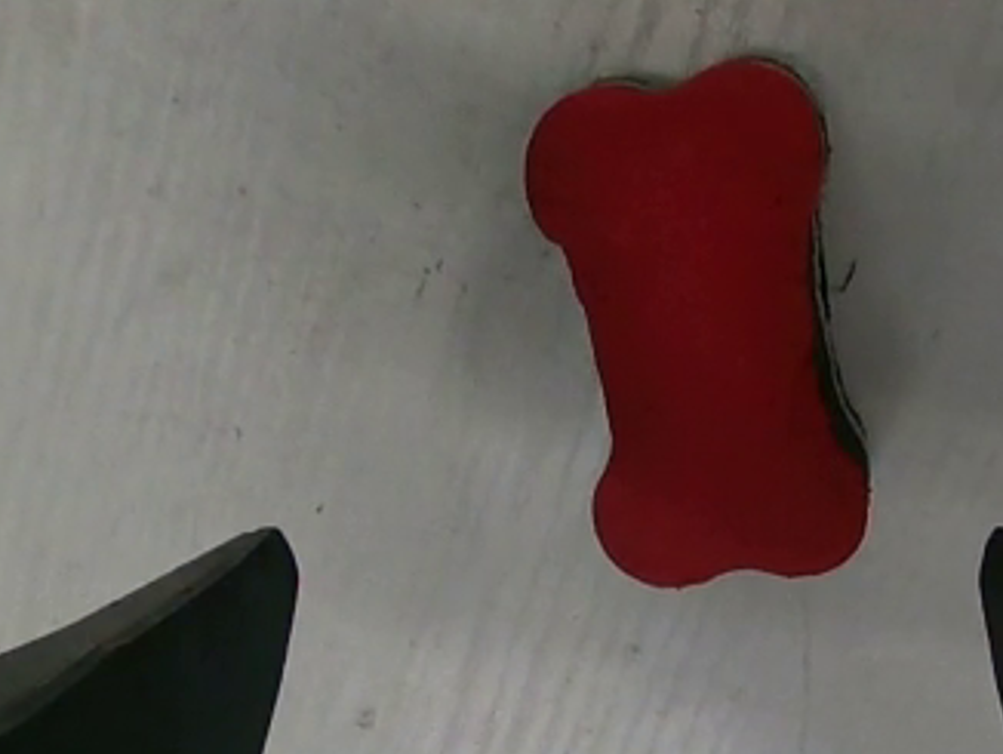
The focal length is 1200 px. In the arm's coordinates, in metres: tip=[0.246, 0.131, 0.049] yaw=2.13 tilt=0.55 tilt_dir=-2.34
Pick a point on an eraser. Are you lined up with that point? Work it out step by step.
Eraser: at (696, 327)
Going straight down, the gripper lands at: (655, 498)
Gap right in the image ~ 0.006 m
Gap up in the image ~ 0.026 m
Image right, in the arm's axes = (cos(yaw), sin(yaw)) = (cos(2.13), sin(2.13)) = (-0.531, 0.848)
Image up, in the arm's axes = (-sin(yaw), cos(yaw)) = (-0.848, -0.531)
Move = gap right * image right + gap up * image up = 0.006 * (-0.531, 0.848) + 0.026 * (-0.848, -0.531) = (-0.025, -0.009) m
New position = tip + move = (0.246, 0.131) + (-0.025, -0.009) = (0.221, 0.122) m
Distance to move = sqrt((-0.025)**2 + (-0.009)**2) = 0.027 m
Lined up (within 0.02 m)? 0.027 >= 0.02, so no
